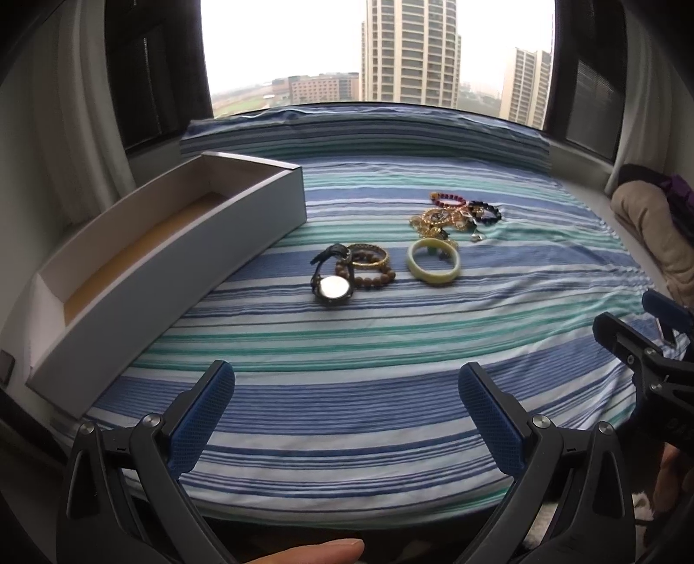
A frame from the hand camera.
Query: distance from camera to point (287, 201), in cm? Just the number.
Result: 37.3
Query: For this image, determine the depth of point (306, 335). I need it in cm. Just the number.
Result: 27.8
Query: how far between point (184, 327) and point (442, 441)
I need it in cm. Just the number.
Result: 30.7
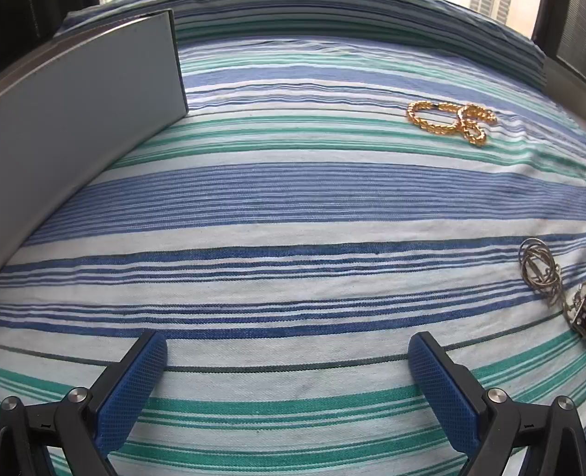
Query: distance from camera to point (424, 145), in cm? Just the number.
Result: 19.7
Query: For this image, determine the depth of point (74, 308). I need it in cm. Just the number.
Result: 10.8
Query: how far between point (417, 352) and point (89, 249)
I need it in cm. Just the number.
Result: 16.9
